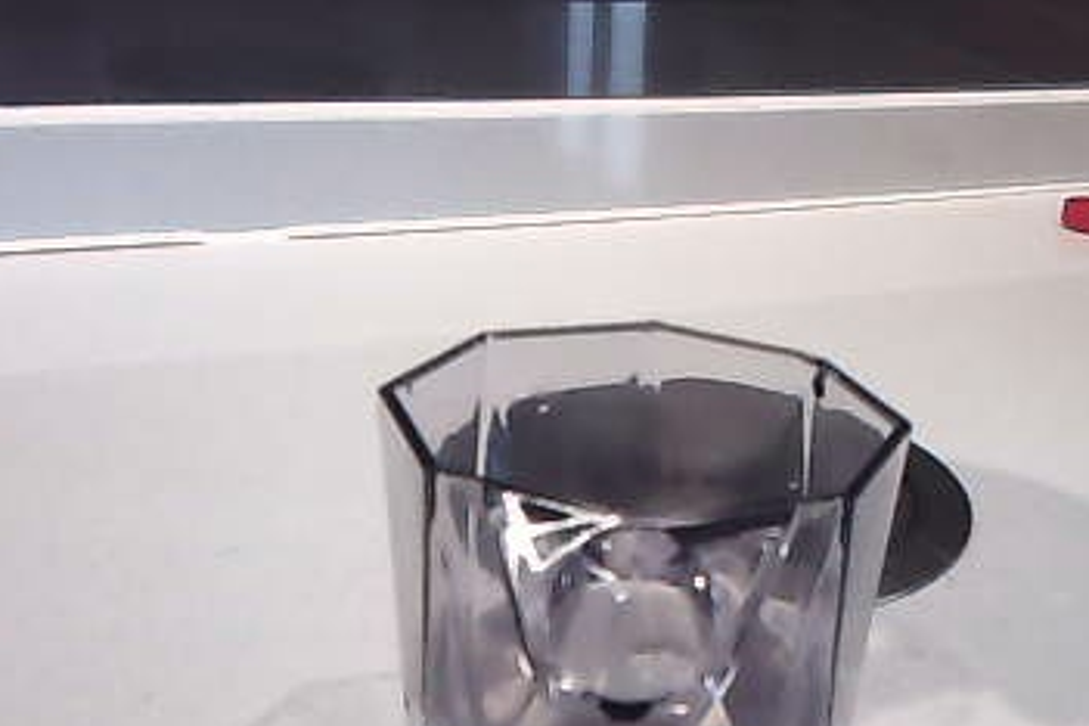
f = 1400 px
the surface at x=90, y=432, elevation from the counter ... 0.0 inches.
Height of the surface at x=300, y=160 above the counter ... 1.3 inches.
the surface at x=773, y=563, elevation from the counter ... 3.8 inches.
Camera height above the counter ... 7.3 inches.
